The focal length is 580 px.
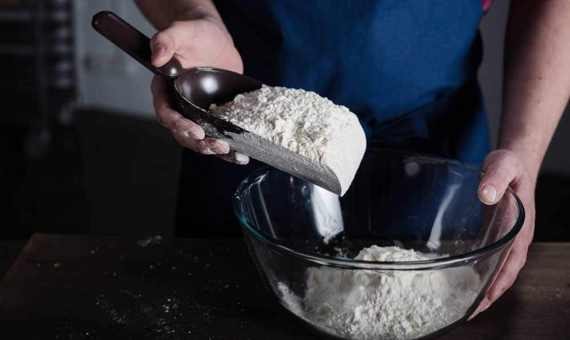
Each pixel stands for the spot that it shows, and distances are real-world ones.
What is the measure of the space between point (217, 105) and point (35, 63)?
2.22 m

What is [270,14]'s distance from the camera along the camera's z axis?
853mm

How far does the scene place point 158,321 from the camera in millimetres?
651

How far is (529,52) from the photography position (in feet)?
2.89

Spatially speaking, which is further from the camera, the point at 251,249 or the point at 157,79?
the point at 157,79

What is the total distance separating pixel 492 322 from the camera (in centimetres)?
65

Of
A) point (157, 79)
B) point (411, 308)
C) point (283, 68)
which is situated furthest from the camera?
point (283, 68)

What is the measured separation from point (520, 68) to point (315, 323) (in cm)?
54

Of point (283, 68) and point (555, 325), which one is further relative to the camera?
point (283, 68)

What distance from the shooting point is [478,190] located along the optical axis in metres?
0.65

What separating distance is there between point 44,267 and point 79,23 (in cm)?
237

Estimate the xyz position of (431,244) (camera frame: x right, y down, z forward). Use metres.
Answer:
(0.19, 0.10, 0.76)

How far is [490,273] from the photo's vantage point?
1.93ft

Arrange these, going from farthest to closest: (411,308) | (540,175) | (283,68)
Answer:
(540,175), (283,68), (411,308)

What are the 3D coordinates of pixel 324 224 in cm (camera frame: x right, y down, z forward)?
(5, 7, 77)

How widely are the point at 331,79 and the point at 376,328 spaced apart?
43 centimetres

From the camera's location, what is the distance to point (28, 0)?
8.32 ft

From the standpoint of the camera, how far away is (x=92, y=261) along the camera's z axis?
30.2 inches

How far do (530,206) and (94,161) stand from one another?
6.78 feet

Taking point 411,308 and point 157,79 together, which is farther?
point 157,79

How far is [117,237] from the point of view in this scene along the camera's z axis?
83 centimetres

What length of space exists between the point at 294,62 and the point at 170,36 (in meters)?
0.24

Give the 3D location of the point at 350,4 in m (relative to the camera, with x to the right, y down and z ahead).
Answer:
(0.09, -0.24, 0.83)
